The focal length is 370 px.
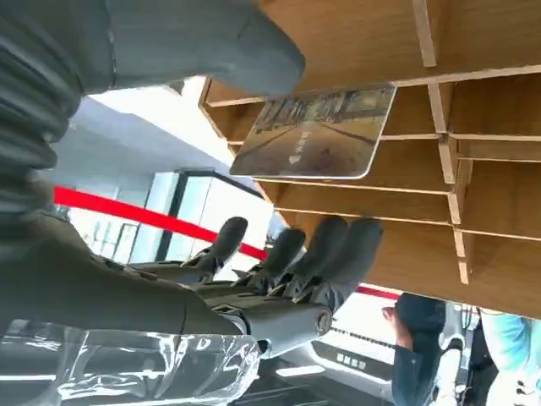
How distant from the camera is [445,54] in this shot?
105mm

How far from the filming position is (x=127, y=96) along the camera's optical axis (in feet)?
1.082

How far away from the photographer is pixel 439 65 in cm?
10.6

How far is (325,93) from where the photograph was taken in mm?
124

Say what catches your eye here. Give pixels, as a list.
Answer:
- wooden rack (532, 194)

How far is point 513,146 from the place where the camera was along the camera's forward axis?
12.6 centimetres

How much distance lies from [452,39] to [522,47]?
1.9 centimetres

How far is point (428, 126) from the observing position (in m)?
0.128

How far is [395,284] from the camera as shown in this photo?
0.685ft

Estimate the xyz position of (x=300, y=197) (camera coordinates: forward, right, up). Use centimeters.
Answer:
(20.5, 1.7, 0.3)

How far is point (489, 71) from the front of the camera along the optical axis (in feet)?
0.321

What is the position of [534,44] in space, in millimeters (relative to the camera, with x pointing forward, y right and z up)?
(92, 70, 42)
